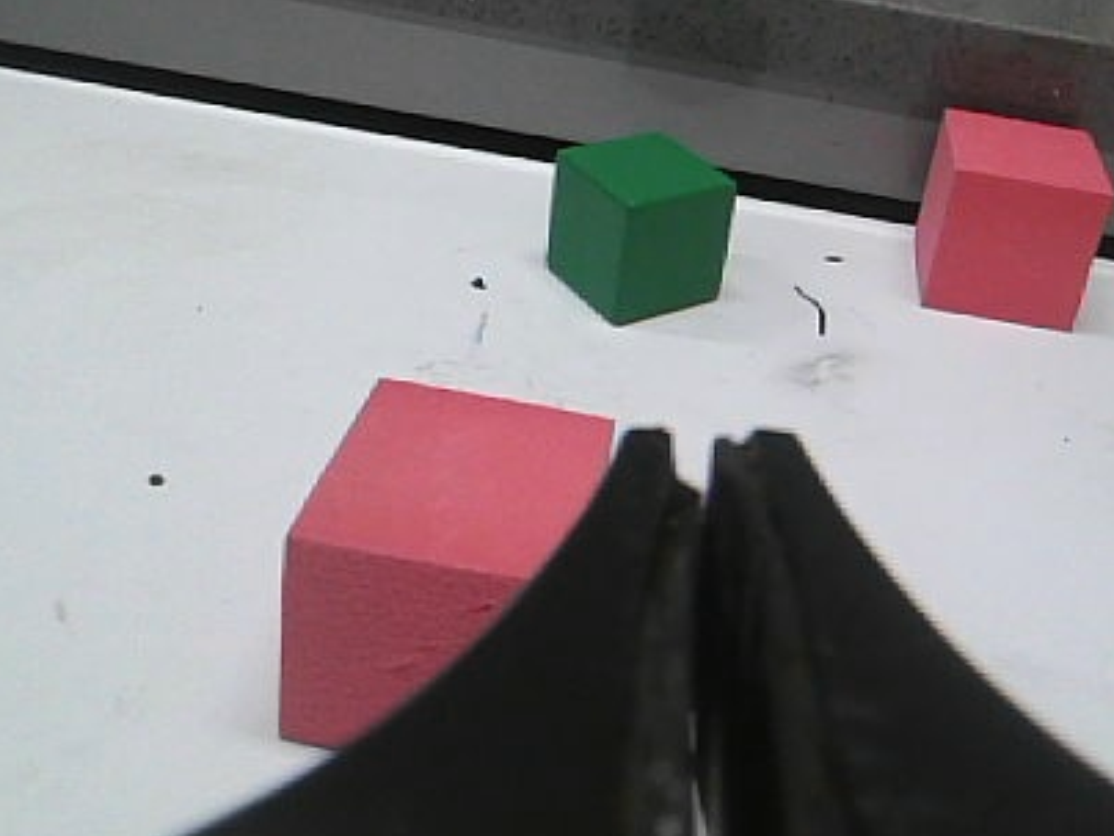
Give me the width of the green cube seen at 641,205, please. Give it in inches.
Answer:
The green cube seen at 641,205: about 2.5 in.
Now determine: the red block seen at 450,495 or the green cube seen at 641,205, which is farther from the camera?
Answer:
The green cube is more distant.
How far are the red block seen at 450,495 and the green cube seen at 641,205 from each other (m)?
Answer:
Just about 0.182 m.
